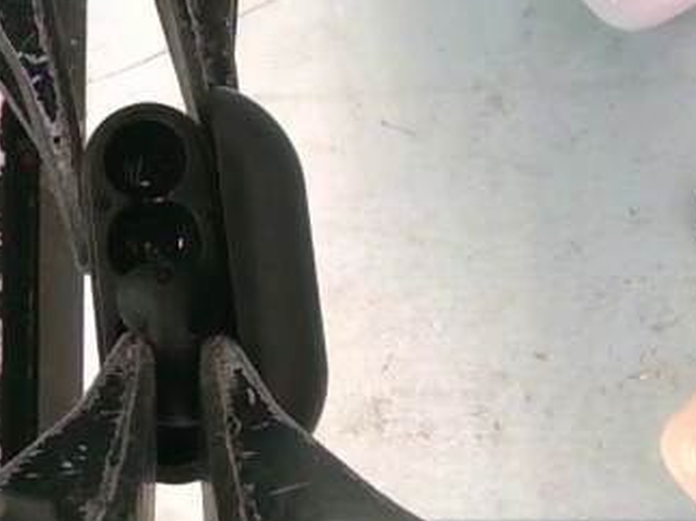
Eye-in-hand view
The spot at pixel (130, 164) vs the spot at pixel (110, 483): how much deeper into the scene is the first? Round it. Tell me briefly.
It's 7 cm deeper.
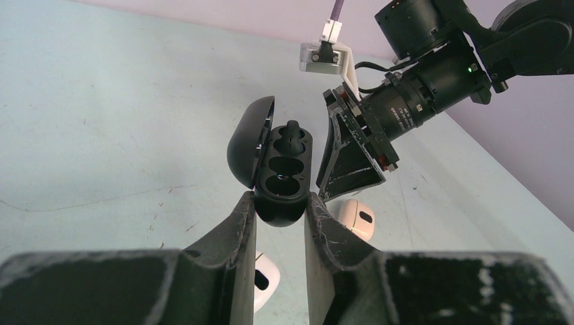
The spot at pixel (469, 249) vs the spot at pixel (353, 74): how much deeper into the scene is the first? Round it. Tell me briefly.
It's 15 cm deeper.
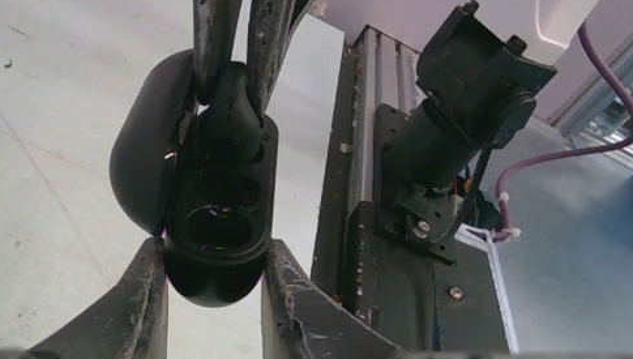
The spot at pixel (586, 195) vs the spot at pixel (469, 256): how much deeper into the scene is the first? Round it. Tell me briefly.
It's 22 cm deeper.
